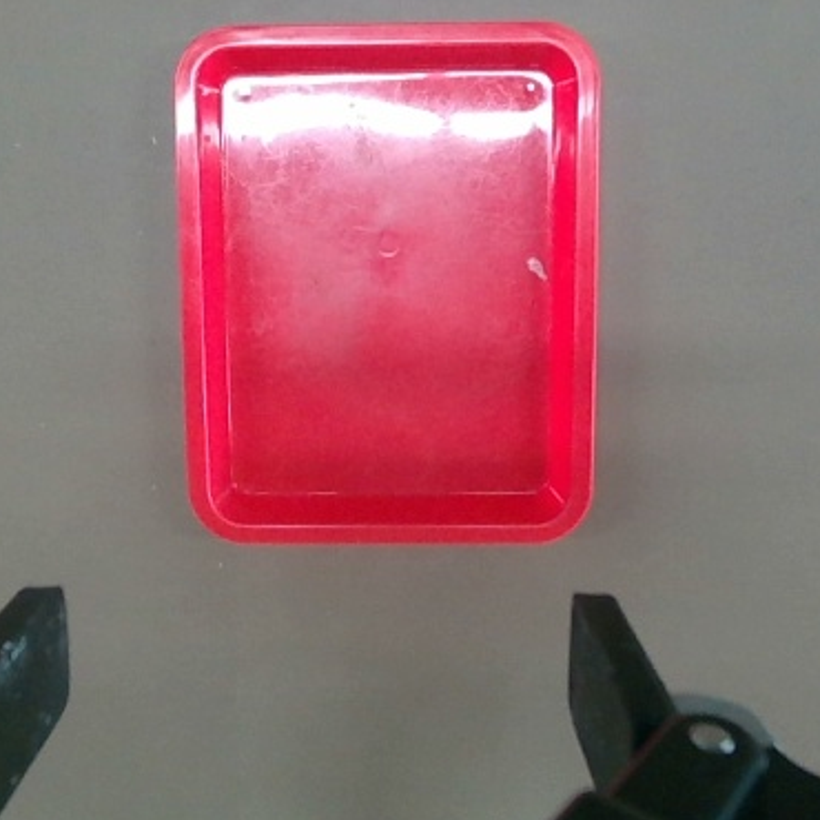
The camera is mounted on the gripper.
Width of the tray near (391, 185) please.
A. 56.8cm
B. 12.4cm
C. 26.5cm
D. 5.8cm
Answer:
C
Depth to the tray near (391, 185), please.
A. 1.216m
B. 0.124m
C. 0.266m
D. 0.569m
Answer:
D
